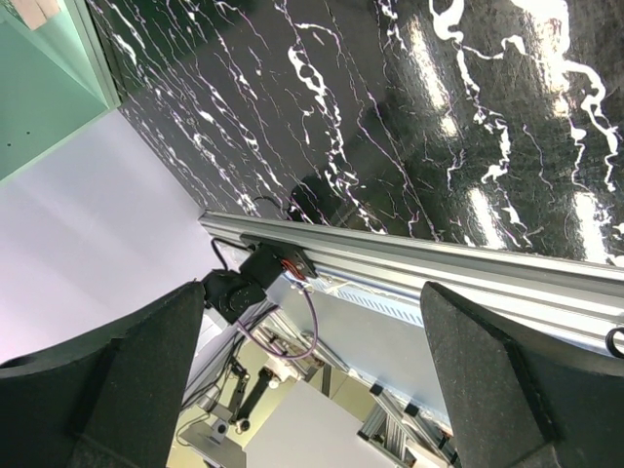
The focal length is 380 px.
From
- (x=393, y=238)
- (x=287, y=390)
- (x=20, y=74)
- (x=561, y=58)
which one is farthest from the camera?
(x=287, y=390)

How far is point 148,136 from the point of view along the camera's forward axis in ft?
2.26

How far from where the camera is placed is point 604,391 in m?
0.05

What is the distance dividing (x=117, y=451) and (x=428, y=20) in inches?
9.33

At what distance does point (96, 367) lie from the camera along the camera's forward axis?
3.06 inches

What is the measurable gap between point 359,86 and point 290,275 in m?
0.50

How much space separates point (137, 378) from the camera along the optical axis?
0.312 feet

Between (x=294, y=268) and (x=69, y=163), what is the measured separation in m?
0.49

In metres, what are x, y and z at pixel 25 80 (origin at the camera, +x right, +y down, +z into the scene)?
(-0.473, -0.257, 0.615)

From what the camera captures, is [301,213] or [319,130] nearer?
[319,130]

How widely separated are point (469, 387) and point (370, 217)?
30.6cm

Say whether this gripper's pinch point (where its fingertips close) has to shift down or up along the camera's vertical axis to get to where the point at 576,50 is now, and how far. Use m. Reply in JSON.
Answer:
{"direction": "up", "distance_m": 0.107}

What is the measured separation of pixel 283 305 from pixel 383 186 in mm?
676

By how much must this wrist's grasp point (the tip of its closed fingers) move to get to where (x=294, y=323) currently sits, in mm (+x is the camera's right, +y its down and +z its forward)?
(-55, 210, 882)

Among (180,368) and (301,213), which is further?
(301,213)

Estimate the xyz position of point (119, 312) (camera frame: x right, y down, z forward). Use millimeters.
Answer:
(-425, 161, 821)

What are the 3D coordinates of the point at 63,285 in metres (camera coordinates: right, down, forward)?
(-0.500, 0.093, 0.750)

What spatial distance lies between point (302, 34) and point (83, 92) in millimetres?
532

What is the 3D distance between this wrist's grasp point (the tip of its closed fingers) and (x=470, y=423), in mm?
71

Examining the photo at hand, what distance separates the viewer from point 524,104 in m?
0.21

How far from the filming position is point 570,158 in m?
0.21

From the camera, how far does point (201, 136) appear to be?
0.53m

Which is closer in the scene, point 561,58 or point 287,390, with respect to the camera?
point 561,58

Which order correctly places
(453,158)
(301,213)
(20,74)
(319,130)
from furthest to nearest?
1. (20,74)
2. (301,213)
3. (319,130)
4. (453,158)

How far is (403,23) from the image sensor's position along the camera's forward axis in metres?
0.22

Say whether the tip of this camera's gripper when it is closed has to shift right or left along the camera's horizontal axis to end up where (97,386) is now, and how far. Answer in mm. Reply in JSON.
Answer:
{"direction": "left", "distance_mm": 43}

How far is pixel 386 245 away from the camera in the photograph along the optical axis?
42.3 cm
